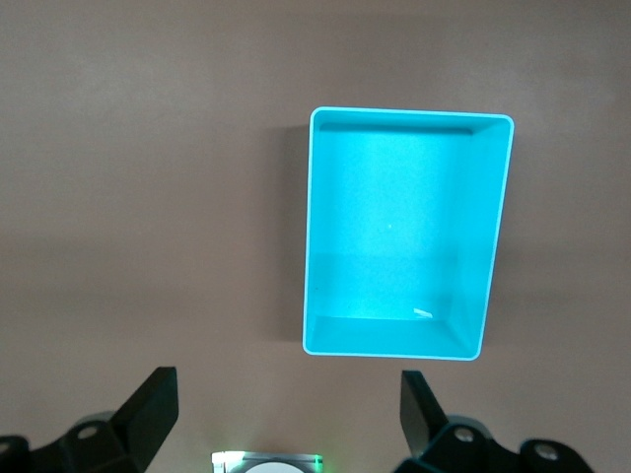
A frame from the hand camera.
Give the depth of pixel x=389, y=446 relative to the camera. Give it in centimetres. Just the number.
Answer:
67.1
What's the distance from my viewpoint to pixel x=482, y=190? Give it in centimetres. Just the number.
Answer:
52.0
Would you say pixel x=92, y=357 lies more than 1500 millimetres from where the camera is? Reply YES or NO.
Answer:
NO.
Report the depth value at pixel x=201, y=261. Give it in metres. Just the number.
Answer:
0.603
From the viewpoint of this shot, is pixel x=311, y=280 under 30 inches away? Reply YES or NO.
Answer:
YES.
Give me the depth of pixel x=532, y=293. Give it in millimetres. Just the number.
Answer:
608
